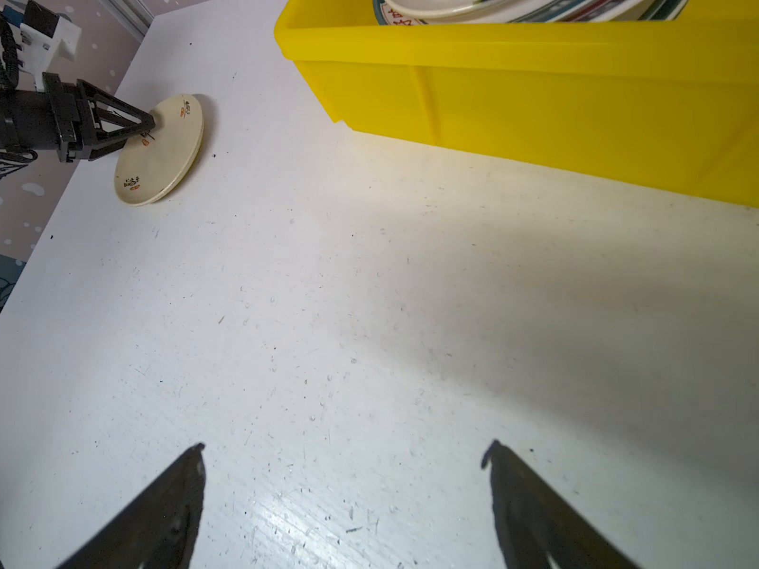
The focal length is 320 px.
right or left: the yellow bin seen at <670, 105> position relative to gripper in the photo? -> right
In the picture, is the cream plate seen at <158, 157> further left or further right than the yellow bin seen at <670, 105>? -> left
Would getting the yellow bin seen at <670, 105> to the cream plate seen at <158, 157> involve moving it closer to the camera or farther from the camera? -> farther
